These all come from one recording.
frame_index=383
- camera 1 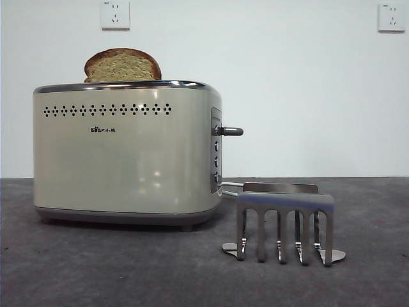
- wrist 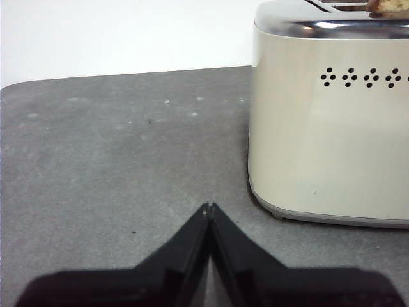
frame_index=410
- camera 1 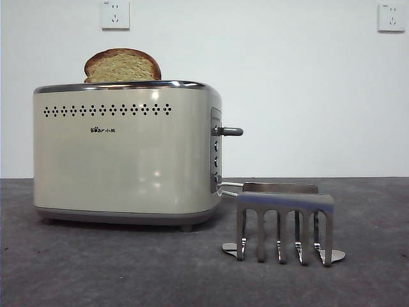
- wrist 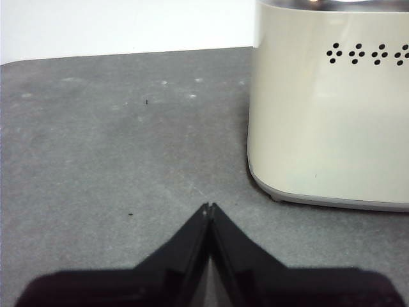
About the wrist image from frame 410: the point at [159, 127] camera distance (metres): 0.409
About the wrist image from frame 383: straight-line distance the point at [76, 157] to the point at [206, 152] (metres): 0.180
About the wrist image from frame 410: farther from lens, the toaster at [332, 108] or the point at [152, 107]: point at [152, 107]
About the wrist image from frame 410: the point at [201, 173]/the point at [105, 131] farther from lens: point at [105, 131]
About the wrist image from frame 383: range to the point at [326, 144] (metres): 0.220
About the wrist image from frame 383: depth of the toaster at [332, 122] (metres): 0.209
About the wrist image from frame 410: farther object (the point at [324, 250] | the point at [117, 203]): point at [117, 203]
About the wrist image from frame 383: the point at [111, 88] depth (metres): 0.640
